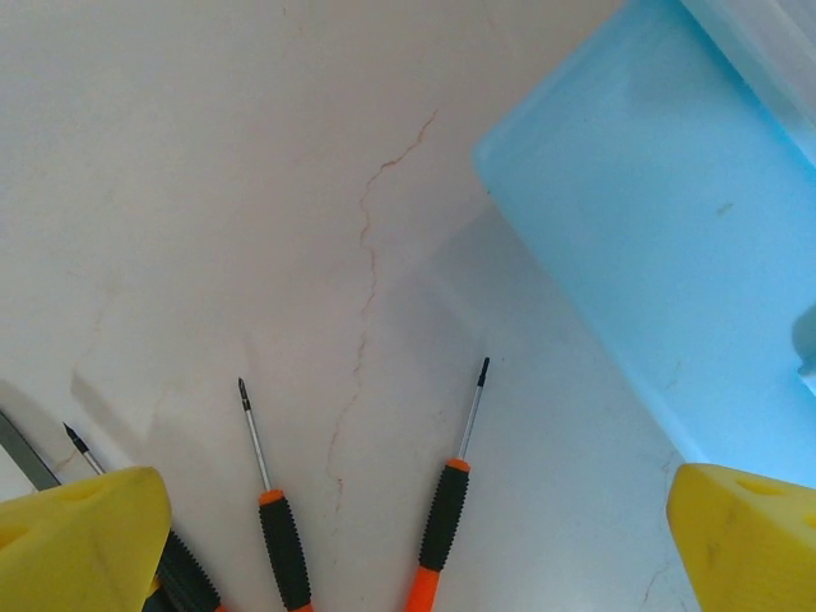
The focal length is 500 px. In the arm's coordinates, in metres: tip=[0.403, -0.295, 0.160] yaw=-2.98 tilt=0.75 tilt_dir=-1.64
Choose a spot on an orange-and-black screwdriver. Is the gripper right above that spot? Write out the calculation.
Orange-and-black screwdriver: at (451, 490)
Spot straight below the gripper: (353, 467)
Error right in the image ~ 0.042 m
Error up in the image ~ -0.009 m
Image right, in the arm's axes = (cos(yaw), sin(yaw)) = (cos(-2.98), sin(-2.98)) = (-0.987, -0.161)
Image up, in the arm's axes = (-sin(yaw), cos(yaw)) = (0.161, -0.987)
Move = error right * image right + error up * image up = 0.042 * (-0.987, -0.161) + (-0.009) * (0.161, -0.987) = (-0.043, 0.002) m
New position = tip + move = (0.403, -0.295) + (-0.043, 0.002) = (0.360, -0.293) m
Distance to move = sqrt((-0.043)**2 + 0.002**2) = 0.043 m
Lined up (within 0.02 m)? 0.043 >= 0.02, so no
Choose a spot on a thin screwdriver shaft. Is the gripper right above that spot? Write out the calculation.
Thin screwdriver shaft: at (242, 388)
Spot straight below the gripper: (353, 467)
Error right in the image ~ -0.050 m
Error up in the image ~ 0.035 m
Image right, in the arm's axes = (cos(yaw), sin(yaw)) = (cos(-2.98), sin(-2.98)) = (-0.987, -0.161)
Image up, in the arm's axes = (-sin(yaw), cos(yaw)) = (0.161, -0.987)
Move = error right * image right + error up * image up = -0.050 * (-0.987, -0.161) + 0.035 * (0.161, -0.987) = (0.055, -0.026) m
New position = tip + move = (0.403, -0.295) + (0.055, -0.026) = (0.458, -0.321) m
Distance to move = sqrt(0.055**2 + (-0.026)**2) = 0.061 m
Lined up (within 0.02 m)? 0.061 >= 0.02, so no
